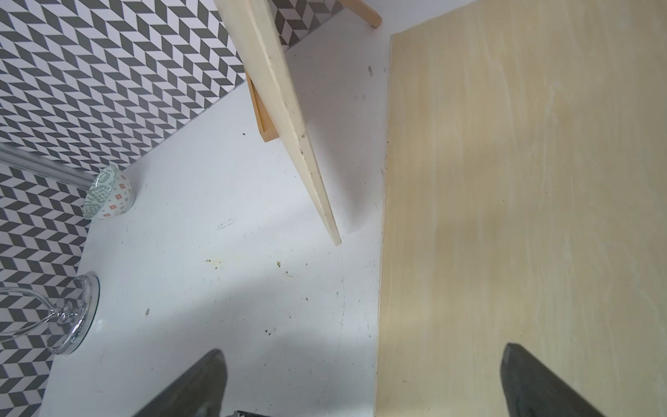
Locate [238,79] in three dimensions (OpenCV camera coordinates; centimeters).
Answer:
(-19.7, -25.4, 57.4)

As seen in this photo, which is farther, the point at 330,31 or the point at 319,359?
the point at 330,31

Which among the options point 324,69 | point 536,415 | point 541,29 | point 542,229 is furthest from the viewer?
point 324,69

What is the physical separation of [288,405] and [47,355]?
64.2 centimetres

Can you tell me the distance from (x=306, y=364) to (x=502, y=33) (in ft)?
1.30

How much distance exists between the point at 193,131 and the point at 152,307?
327 millimetres

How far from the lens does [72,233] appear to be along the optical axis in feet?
2.34

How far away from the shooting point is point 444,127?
0.956ft

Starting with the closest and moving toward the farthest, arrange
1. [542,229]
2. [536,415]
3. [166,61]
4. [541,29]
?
1. [536,415]
2. [542,229]
3. [541,29]
4. [166,61]

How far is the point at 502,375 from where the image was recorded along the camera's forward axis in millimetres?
83

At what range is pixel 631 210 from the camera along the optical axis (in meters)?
0.20

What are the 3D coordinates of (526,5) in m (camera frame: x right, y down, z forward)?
(0.214, -0.210, 0.292)

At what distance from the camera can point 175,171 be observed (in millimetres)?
559

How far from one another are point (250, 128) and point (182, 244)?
217 millimetres

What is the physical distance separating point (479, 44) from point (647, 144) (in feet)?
0.59

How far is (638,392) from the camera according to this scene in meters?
0.17

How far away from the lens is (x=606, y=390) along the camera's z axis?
176 mm

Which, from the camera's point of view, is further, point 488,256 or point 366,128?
point 366,128

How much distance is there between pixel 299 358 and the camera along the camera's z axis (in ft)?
0.96

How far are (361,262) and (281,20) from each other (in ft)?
1.40

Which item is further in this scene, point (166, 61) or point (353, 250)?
point (166, 61)

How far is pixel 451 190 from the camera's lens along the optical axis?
0.872ft

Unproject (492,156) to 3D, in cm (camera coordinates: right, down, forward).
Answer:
(15.3, -4.7, 25.8)
